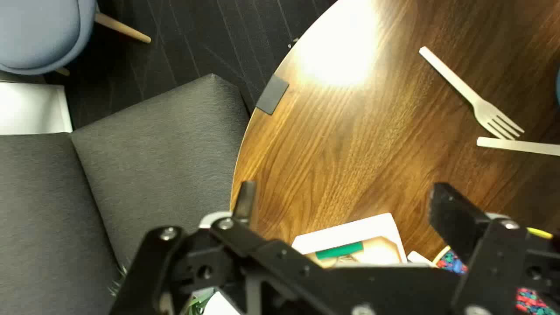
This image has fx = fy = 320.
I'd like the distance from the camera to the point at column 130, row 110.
47 inches
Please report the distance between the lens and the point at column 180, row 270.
4 inches
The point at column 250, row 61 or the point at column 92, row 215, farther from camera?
The point at column 250, row 61
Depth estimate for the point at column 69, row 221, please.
45 inches
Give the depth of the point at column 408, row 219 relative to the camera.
16 inches
